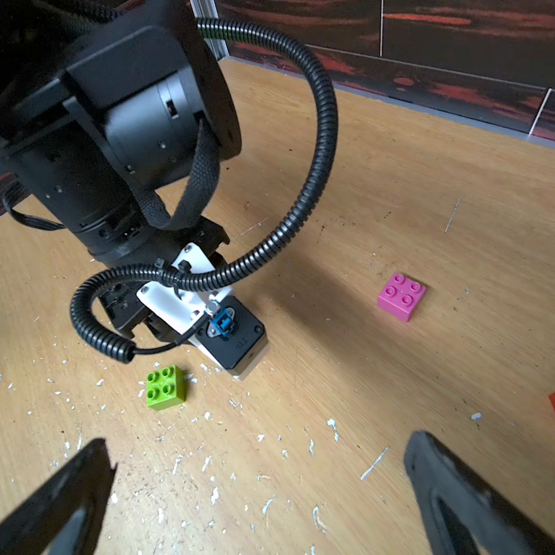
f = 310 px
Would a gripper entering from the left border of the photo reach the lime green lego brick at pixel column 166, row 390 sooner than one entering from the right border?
Yes

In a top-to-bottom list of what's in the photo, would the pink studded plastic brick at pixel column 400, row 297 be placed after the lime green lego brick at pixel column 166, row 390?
No

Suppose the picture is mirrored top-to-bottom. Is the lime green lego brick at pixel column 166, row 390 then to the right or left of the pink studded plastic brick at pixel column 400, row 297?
Left

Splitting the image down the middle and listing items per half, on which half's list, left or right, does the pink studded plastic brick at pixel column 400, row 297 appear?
Right

